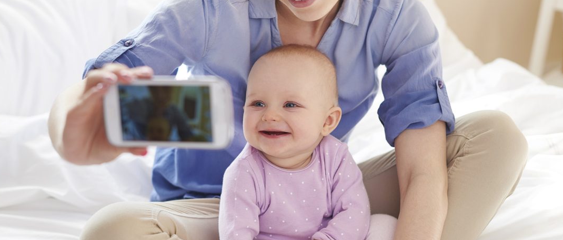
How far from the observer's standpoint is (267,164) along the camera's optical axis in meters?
1.02

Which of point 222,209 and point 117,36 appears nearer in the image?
point 222,209

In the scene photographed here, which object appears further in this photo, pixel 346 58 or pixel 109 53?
pixel 346 58

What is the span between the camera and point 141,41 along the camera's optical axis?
95cm

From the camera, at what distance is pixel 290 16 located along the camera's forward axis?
113cm

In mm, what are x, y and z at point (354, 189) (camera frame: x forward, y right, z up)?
(1041, 118, -112)

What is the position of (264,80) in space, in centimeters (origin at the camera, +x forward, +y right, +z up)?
(100, -3, 6)

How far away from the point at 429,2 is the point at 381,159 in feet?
3.53

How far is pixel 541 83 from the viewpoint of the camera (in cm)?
175

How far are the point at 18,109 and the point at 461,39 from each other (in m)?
1.82

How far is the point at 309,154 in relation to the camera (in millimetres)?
1053

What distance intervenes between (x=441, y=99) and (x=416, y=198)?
0.18m

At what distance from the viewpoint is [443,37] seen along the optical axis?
204 centimetres

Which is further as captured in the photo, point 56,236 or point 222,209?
point 56,236

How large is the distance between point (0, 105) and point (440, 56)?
894 millimetres

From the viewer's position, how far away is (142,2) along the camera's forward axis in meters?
1.71

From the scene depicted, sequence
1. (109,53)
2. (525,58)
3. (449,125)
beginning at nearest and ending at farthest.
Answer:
1. (109,53)
2. (449,125)
3. (525,58)

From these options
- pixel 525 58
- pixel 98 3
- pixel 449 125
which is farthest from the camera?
pixel 525 58

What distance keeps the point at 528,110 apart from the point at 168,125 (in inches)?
45.1

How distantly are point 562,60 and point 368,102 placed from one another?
6.52ft

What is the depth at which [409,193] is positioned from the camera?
40.5 inches

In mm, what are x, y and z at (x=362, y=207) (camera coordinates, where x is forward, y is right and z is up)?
(1025, 129, -138)

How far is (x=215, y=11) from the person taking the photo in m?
1.04
